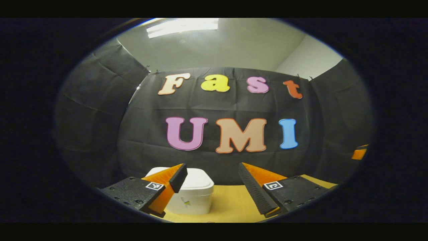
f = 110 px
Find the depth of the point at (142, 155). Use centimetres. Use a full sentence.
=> Seen from the camera, the point at (142, 155) lies at a depth of 62.1 centimetres.
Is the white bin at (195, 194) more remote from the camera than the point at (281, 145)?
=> No.
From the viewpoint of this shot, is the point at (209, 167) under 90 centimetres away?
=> Yes.
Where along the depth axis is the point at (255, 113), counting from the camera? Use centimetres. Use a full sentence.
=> From the lens, the point at (255, 113) is about 70.1 centimetres away.
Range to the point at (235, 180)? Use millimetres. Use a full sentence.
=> The range from the camera to the point at (235, 180) is 604 millimetres.
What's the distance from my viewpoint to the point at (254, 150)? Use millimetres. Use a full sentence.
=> Seen from the camera, the point at (254, 150) lies at a depth of 633 millimetres.
